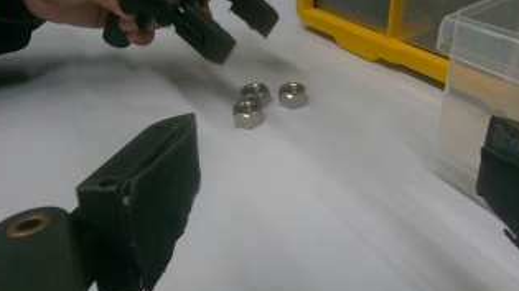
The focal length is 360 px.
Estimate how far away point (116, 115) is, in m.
0.285
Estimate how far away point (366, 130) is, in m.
0.255
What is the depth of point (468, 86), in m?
0.160
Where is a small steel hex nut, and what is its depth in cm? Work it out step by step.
Position in the image: (247, 115)
Opposite edges: (234, 115), (264, 115)
Apparent span = 264 − 234 = 30 px
Real span ≈ 2.1 cm
Distance from the camera = focal length × real span ÷ apparent span = 360 × 2.1 ÷ 30 = 25.2 cm
